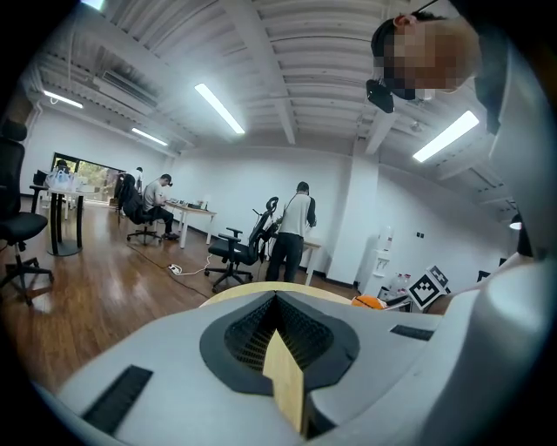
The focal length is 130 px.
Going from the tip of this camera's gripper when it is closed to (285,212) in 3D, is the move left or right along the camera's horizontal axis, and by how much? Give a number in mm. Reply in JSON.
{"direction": "right", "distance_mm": 87}

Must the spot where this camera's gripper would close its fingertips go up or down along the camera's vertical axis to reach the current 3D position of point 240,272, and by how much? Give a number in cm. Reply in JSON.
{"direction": "down", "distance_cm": 64.4}

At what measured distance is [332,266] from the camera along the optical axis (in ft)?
7.710

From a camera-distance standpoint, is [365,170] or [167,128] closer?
[365,170]

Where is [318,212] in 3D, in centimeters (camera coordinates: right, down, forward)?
(83.2, -19.9, 261.1)

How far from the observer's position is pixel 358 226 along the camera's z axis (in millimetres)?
2223

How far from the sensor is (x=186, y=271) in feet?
4.884

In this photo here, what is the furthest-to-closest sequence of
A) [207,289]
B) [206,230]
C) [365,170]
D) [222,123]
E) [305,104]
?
[206,230] → [222,123] → [365,170] → [305,104] → [207,289]

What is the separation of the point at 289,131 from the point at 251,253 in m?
2.309

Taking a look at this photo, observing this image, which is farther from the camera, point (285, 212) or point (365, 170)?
point (365, 170)

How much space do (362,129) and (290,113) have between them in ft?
4.474

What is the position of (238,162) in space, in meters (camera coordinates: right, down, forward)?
(-1.005, -1.535, 3.175)

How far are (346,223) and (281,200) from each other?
4.576 ft

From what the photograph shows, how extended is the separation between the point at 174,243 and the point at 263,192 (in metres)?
2.155

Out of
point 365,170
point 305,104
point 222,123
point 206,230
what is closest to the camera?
point 305,104

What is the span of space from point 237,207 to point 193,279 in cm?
203.7

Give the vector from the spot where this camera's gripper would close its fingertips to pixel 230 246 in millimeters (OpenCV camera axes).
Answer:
(-491, 206, 1202)

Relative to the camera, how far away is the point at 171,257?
1681 millimetres

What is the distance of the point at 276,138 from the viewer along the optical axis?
9.217 ft

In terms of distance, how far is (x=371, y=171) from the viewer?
214.1 centimetres

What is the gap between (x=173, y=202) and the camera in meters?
2.302

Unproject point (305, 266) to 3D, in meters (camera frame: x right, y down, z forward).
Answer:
(0.593, 0.959, 2.694)

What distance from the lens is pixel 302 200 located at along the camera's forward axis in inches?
59.33

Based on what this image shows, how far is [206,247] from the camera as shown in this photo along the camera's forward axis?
2.571 meters

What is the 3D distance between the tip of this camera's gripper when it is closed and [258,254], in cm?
155.0

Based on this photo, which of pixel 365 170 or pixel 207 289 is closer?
pixel 207 289

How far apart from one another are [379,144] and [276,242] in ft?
7.857
